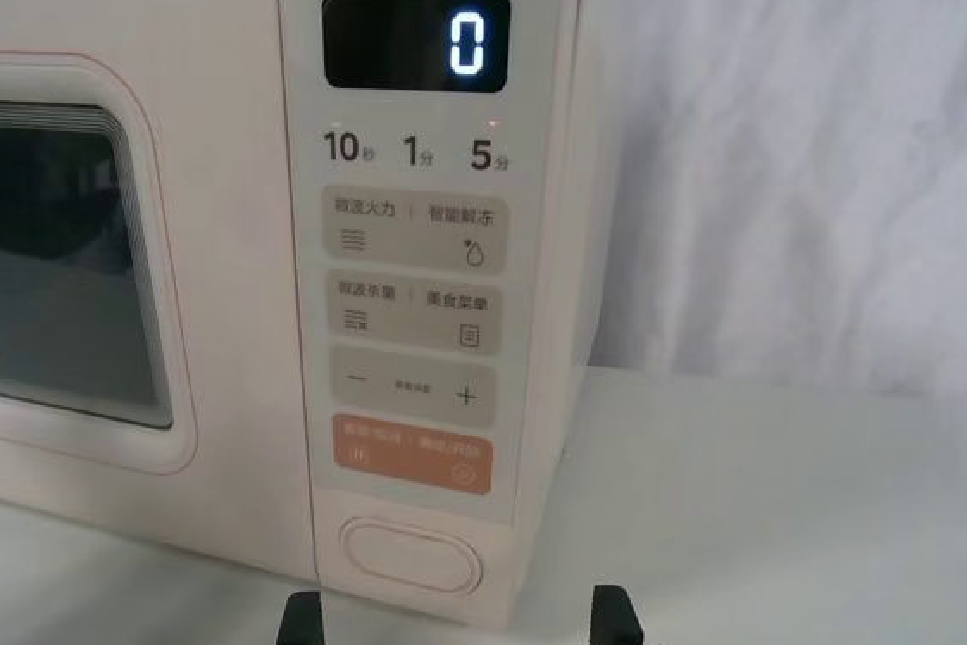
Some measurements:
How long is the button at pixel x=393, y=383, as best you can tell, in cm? A ruler laid along the button at pixel x=393, y=383 would read about 5.9 cm.
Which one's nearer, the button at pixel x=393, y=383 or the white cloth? Looking at the button at pixel x=393, y=383 and the white cloth, the camera sits closer to the button.
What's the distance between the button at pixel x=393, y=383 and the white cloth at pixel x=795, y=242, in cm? The segment joining the button at pixel x=393, y=383 and the white cloth at pixel x=795, y=242 has a length of 44.1 cm.
